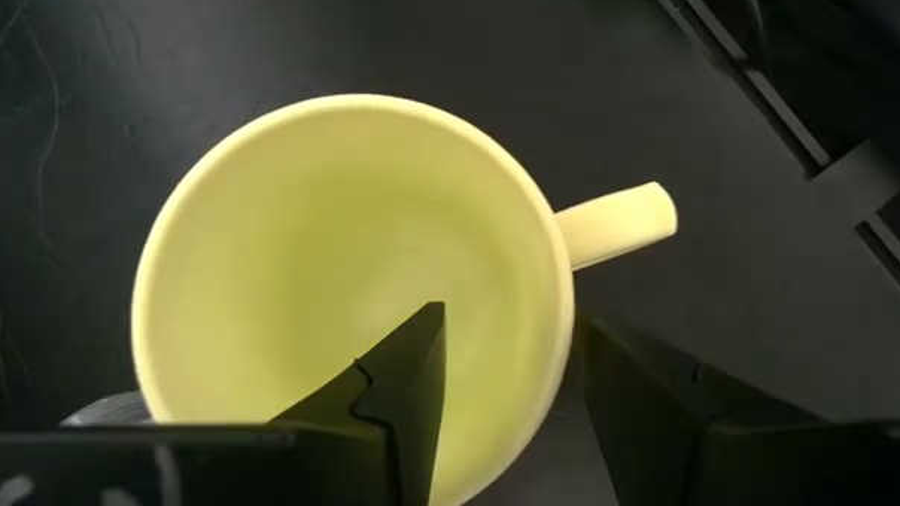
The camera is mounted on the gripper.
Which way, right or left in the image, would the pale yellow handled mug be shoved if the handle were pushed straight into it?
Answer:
left
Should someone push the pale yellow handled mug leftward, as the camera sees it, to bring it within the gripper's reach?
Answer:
no
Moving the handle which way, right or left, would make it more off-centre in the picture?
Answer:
right
